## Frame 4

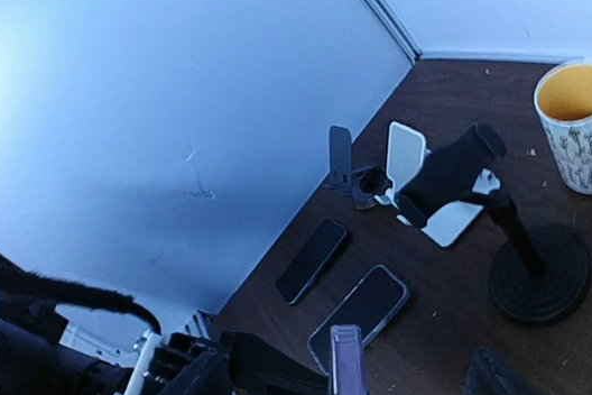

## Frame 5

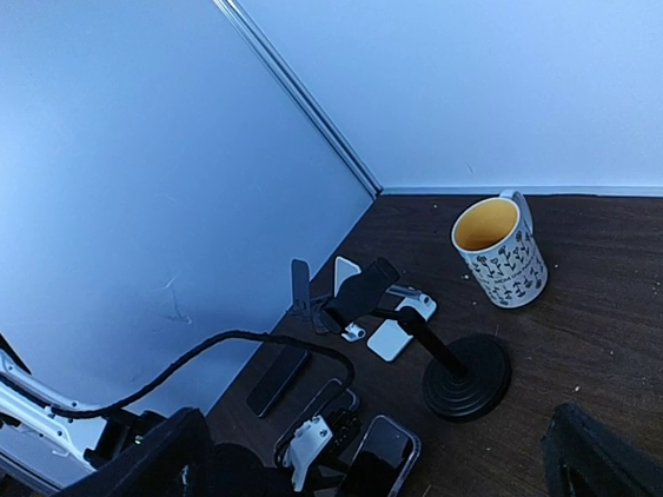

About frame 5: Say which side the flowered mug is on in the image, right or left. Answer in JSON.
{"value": "right"}
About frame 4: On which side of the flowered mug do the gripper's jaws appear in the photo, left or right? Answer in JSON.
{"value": "left"}
